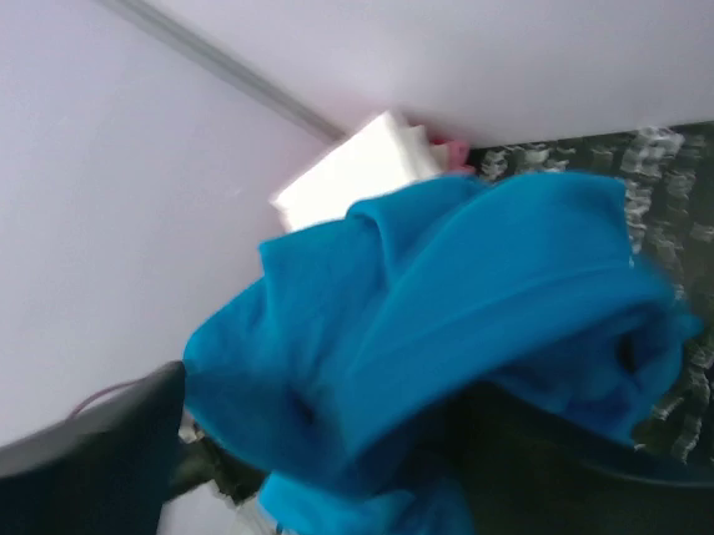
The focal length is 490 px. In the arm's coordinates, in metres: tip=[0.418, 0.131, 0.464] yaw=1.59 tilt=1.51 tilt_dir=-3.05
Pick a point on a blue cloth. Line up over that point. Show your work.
Blue cloth: pixel (448, 283)
Spot straight below the gripper: (313, 368)
Gap right in the image ≈ 0.053 m
Gap up in the image ≈ 0.000 m
Image right, in the arm's axes = (cos(yaw), sin(yaw)) = (cos(1.59), sin(1.59)) = (-0.019, 1.000)
Image up, in the arm's axes = (-sin(yaw), cos(yaw)) = (-1.000, -0.019)
Move = gap right × image right + gap up × image up = 0.053 × (-0.019, 1.000) + 0.000 × (-1.000, -0.019) = (-0.001, 0.053) m
Target = tip + move = (0.418, 0.131) + (-0.001, 0.053) = (0.417, 0.184) m
Length of the move = √((-0.001)² + 0.053²) = 0.053 m
Lined up before the move (within 0.02 m)? 0.053 ≥ 0.02, so no
